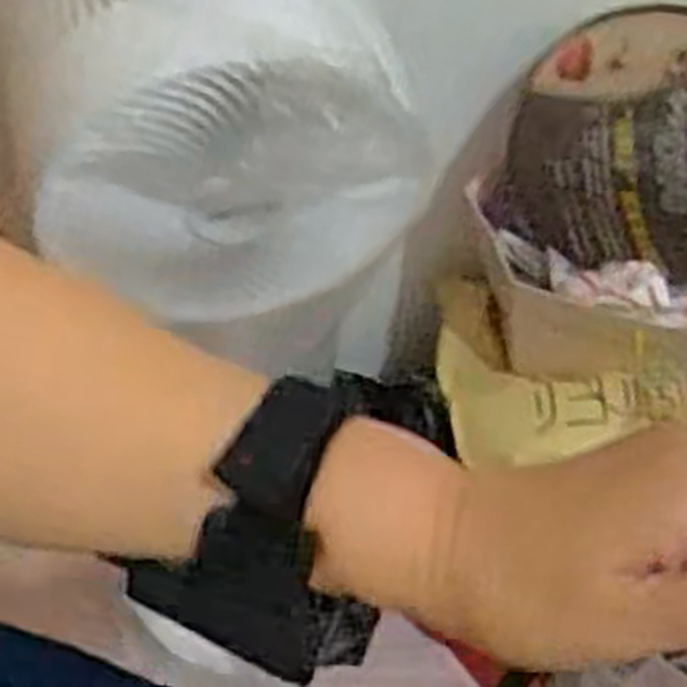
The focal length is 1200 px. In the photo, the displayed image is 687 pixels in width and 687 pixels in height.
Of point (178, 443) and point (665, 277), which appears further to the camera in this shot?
point (665, 277)

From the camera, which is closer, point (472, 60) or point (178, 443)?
point (178, 443)

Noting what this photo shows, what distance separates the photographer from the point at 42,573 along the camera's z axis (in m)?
1.21

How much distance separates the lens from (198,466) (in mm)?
353

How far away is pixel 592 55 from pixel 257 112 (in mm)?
395

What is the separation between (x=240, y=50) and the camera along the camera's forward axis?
64.5 cm

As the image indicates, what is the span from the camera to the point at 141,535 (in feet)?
1.20

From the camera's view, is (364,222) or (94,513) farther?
(364,222)

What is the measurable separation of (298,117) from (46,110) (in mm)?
150

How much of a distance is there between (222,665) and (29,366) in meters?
0.95

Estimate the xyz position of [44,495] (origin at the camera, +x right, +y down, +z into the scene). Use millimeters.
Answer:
(-88, 45, 358)

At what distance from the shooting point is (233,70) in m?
0.63

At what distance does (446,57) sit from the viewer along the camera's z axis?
1.05 m

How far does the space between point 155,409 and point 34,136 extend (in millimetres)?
379

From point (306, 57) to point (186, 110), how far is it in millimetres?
71

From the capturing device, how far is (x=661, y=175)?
0.87m

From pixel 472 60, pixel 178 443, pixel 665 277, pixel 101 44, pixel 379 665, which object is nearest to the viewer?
pixel 178 443

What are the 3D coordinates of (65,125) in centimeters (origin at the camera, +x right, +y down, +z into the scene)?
(-15.2, -12.0, 67.6)

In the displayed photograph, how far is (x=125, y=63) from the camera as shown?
65.8 cm

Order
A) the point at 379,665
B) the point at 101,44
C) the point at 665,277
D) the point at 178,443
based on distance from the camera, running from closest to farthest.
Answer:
the point at 178,443 → the point at 101,44 → the point at 665,277 → the point at 379,665

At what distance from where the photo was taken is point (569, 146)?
2.995 feet

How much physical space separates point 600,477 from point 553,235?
647 mm

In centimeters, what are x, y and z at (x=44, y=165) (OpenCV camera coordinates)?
(-16.6, -9.9, 68.4)
